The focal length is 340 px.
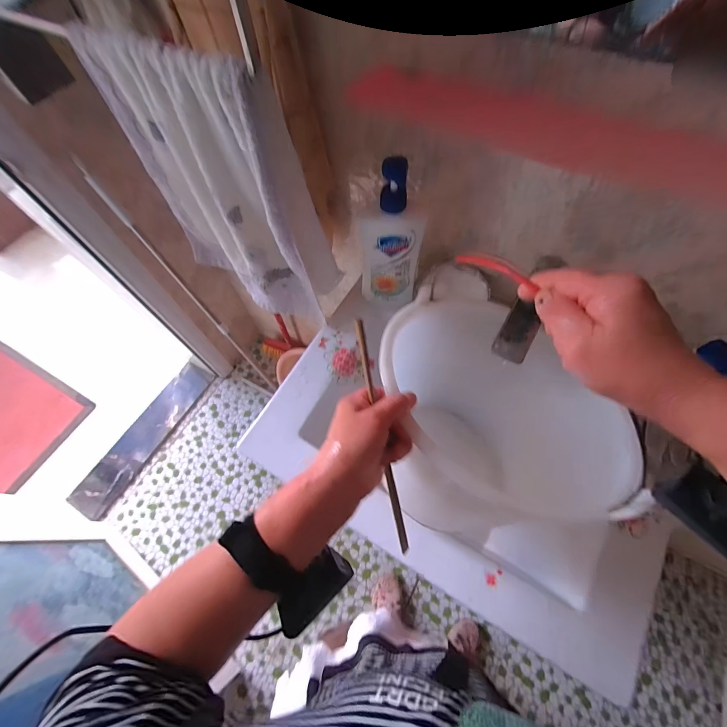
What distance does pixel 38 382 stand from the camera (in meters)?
1.546

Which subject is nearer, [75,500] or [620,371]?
[620,371]

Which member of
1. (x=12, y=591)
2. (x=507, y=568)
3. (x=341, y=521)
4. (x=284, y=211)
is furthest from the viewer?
(x=12, y=591)

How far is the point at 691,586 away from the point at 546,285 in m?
1.544

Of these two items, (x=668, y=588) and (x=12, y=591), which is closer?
(x=12, y=591)

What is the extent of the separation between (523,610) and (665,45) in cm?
74.9

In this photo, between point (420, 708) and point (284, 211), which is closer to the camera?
point (420, 708)

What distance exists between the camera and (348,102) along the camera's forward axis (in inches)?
19.01

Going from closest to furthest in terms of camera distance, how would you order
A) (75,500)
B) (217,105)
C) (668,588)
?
(217,105), (668,588), (75,500)

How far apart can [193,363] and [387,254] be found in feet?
4.196

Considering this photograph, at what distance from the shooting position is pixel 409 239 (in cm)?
49.4

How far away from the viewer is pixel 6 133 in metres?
0.642

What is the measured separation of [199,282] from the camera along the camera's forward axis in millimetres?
1155

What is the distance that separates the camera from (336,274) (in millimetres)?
563

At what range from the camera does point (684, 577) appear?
3.801ft

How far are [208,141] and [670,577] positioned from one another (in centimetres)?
174.9

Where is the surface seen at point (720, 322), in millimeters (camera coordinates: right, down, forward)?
(480, -55, 458)

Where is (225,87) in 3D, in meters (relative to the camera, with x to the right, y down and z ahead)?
(-0.126, -0.252, 0.311)

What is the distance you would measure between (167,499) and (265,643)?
606mm

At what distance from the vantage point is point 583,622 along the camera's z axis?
0.428 m

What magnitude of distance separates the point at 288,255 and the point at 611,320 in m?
0.399

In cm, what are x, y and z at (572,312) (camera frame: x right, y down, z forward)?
(13.6, -3.3, 22.2)

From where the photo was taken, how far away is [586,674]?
40.4 cm
